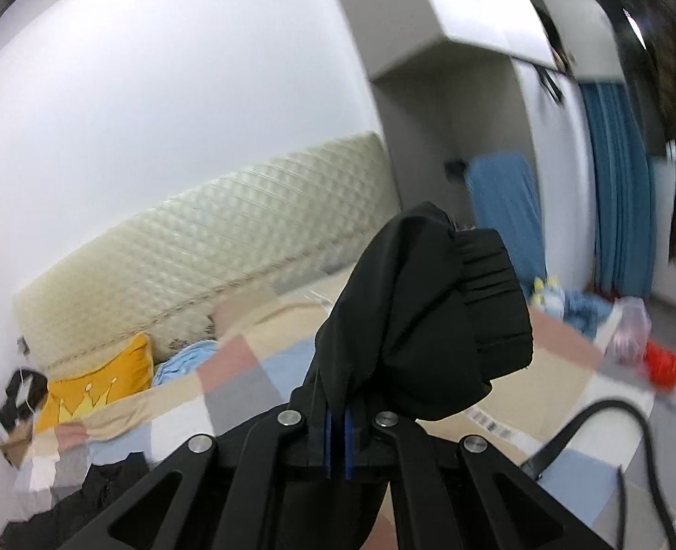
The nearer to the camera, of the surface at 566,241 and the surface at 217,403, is the surface at 217,403.
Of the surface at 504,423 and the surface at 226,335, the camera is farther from the surface at 226,335.
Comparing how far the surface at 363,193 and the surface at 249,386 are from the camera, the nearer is the surface at 249,386.
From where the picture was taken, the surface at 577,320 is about 27.7 inches away.
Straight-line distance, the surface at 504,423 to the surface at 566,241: 42.0 inches.
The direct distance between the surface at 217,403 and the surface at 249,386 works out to 3.7 inches.
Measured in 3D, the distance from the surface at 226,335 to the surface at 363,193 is 26.8 inches.
